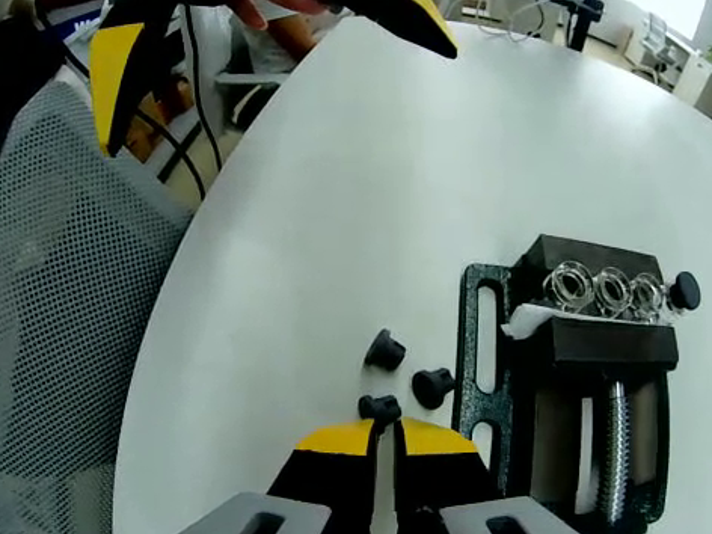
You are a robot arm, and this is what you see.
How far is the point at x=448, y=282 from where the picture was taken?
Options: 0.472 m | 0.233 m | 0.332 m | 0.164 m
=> 0.164 m
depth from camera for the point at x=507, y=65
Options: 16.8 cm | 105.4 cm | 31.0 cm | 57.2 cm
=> 31.0 cm
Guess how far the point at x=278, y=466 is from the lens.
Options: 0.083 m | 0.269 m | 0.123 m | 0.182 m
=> 0.123 m
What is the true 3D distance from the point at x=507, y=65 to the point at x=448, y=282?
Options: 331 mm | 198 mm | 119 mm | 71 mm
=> 331 mm
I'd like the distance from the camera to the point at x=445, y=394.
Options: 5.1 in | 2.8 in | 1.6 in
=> 5.1 in
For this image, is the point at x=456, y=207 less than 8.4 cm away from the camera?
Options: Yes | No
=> No
